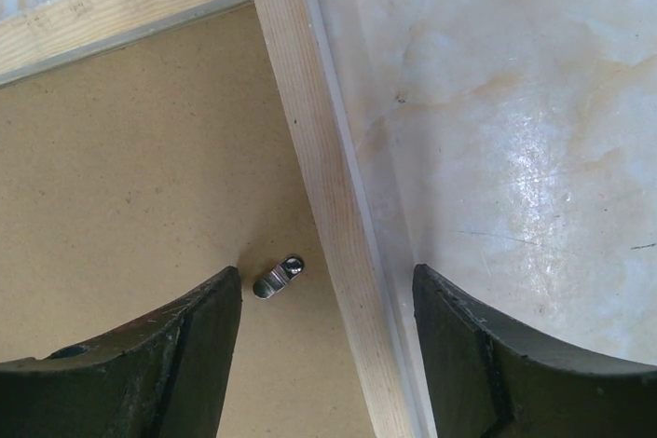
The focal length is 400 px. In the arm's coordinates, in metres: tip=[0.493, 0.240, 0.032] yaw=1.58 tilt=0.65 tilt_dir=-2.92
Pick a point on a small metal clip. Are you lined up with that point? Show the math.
Small metal clip: pixel (286, 270)
Spot straight below the gripper: (327, 271)
Gap right in the picture ~ -0.016 m
Gap up in the picture ~ -0.001 m
Picture right, in the arm's axes = (cos(yaw), sin(yaw)) = (cos(1.58), sin(1.58)) = (-0.009, 1.000)
Picture up, in the arm's axes = (-sin(yaw), cos(yaw)) = (-1.000, -0.009)
Move = gap right * picture right + gap up * picture up = -0.016 * (-0.009, 1.000) + (-0.001) * (-1.000, -0.009) = (0.001, -0.016) m
New position = tip + move = (0.493, 0.240) + (0.001, -0.016) = (0.494, 0.224) m
Length of the move = sqrt(0.001**2 + (-0.016)**2) = 0.016 m
Lined up (within 0.02 m)? 0.016 < 0.02, so yes
